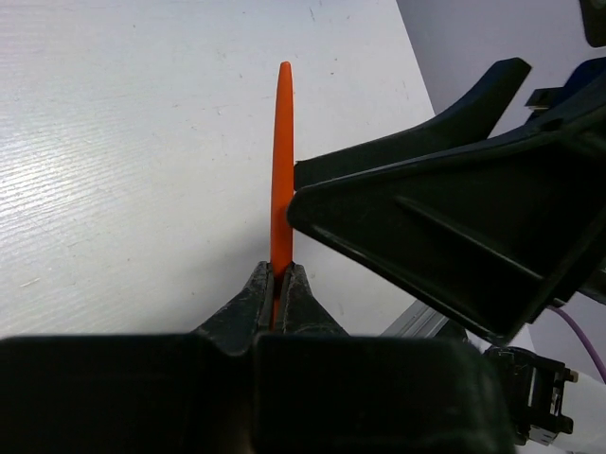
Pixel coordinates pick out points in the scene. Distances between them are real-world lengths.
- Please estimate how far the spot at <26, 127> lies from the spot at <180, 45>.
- roughly 14.1 centimetres
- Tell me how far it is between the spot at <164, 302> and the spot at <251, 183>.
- roughly 13.1 centimetres
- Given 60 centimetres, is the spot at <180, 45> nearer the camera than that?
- yes
